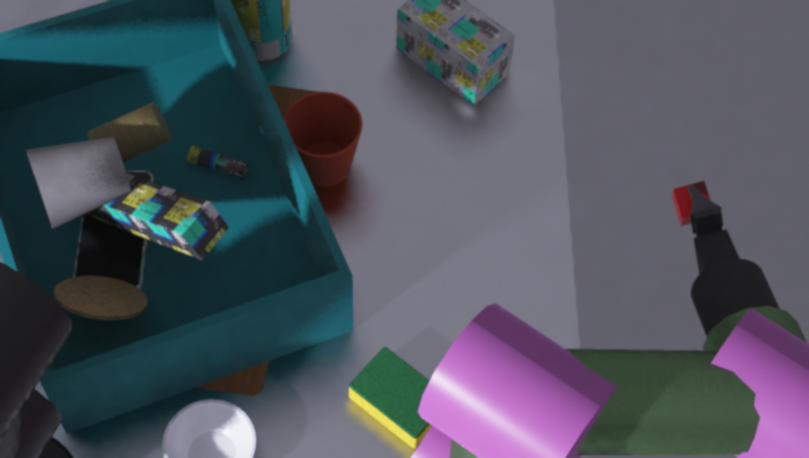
Operator: Give the depth of the cylinder at pixel column 135, row 132 relative to the camera. Use metres.
Robot: 1.39
Operator: The box at pixel column 455, row 45: less than 0.7 m from camera? Yes or no?
Robot: No.
Operator: Is the spot at column 781, row 100 at a shallower depth than the coaster at pixel column 100, row 298? Yes or no?
Robot: No.
